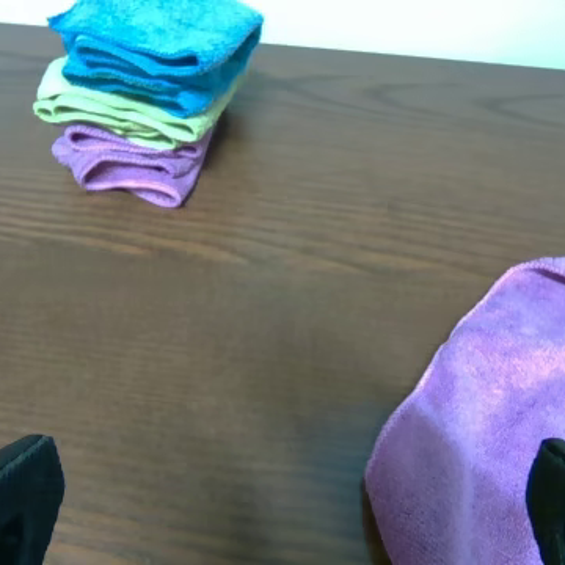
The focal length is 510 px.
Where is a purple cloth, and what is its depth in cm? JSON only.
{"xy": [110, 164], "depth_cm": 35.2}
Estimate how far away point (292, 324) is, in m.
0.29
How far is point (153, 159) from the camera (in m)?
0.34
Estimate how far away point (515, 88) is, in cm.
51.7
